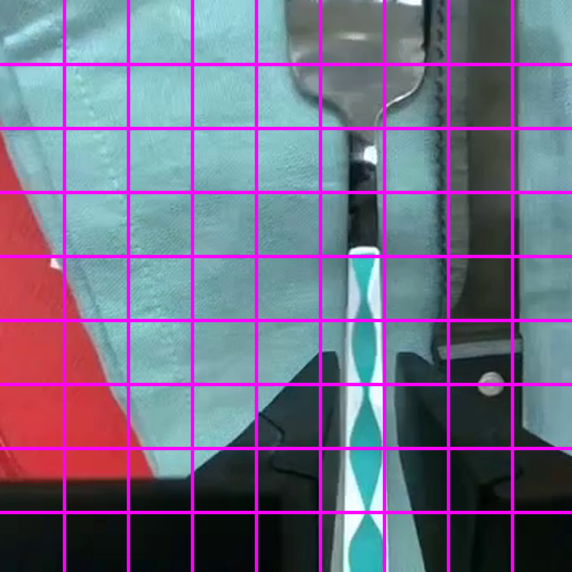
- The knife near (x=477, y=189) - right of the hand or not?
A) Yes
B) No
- A)
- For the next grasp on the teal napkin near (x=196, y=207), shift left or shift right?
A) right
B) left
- B)
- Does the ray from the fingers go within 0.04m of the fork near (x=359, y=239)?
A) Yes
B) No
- A)
